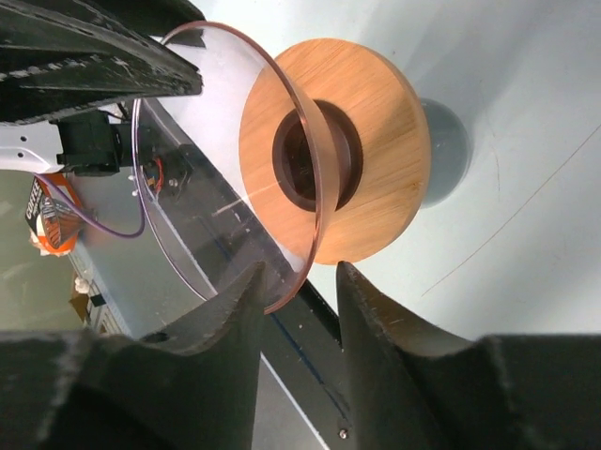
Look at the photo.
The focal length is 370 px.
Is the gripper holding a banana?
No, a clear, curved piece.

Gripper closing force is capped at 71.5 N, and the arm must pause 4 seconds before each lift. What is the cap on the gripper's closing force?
The closing force is capped at 71.5 N.

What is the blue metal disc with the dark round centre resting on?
It's light wood, not blue metal.

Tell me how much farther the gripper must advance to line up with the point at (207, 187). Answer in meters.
Approximately 0.063 metres

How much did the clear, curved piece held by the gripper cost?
The photo doesn't show what it cost, so I can't tell.

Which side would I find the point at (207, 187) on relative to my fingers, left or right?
Left

